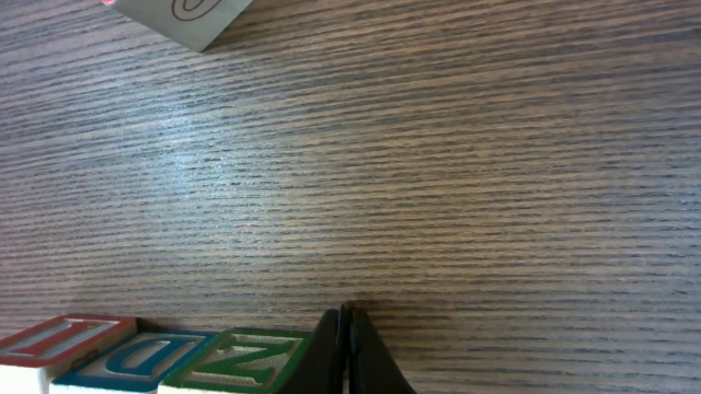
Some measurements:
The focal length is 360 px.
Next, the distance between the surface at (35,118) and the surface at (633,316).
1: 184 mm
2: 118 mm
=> 1
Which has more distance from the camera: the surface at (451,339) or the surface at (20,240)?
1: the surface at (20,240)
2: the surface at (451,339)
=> 1
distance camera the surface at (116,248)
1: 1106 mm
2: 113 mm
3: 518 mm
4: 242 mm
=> 2
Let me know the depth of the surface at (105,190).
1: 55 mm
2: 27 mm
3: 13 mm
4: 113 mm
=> 4
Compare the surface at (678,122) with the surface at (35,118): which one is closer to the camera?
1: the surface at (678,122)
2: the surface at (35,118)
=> 1
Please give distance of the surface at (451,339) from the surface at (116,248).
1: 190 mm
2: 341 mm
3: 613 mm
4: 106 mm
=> 4
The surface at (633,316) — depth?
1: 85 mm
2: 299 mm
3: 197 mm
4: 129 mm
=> 1
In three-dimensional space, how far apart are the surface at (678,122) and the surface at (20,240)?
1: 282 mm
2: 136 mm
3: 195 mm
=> 3
